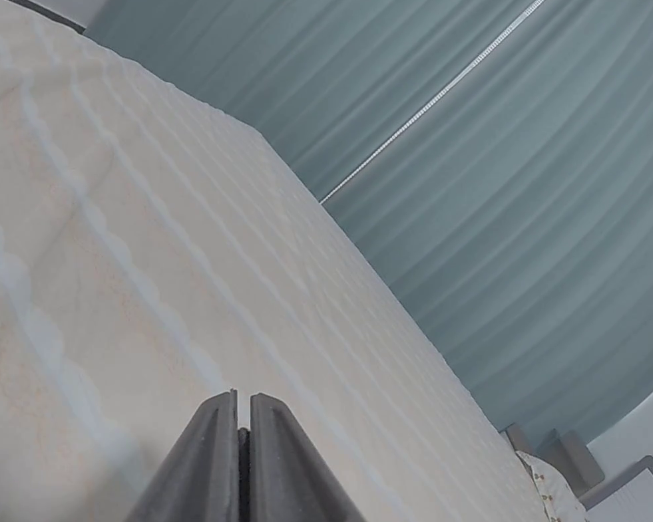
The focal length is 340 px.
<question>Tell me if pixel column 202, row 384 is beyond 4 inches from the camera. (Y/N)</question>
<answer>Y.</answer>
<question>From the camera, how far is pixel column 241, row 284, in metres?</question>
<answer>0.287 metres.</answer>
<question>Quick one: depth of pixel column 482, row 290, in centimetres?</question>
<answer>134.2 centimetres.</answer>
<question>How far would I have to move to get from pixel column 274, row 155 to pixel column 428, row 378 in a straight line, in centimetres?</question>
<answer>72.2 centimetres.</answer>
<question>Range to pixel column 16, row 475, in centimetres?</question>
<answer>7.0 centimetres.</answer>
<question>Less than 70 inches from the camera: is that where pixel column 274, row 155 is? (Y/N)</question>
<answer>Y.</answer>
